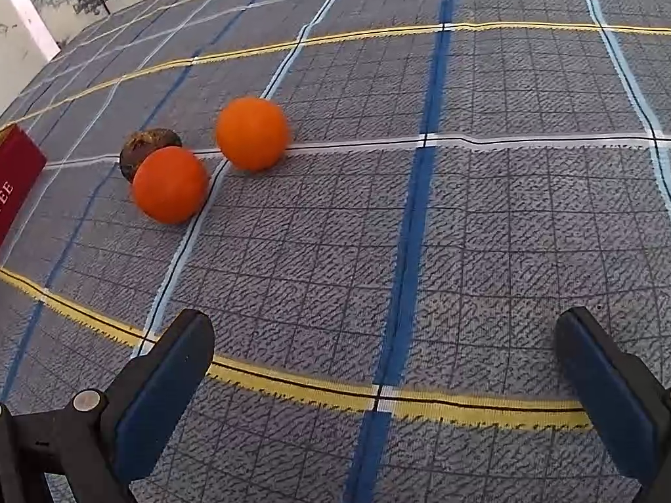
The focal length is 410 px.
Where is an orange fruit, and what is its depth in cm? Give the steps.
Pixel: (253, 126)
Edge pixels: (252, 96), (252, 171)
Span in pixels = 171 - 96 = 75 px
Real span: about 3.4 cm
Depth = focal length * real span / span in pixels = 410 * 3.4 / 75 = 18.6 cm
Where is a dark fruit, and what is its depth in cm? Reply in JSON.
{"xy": [148, 141], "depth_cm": 19.3}
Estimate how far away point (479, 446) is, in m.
0.10
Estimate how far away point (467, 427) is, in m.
0.10
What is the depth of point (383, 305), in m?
0.13
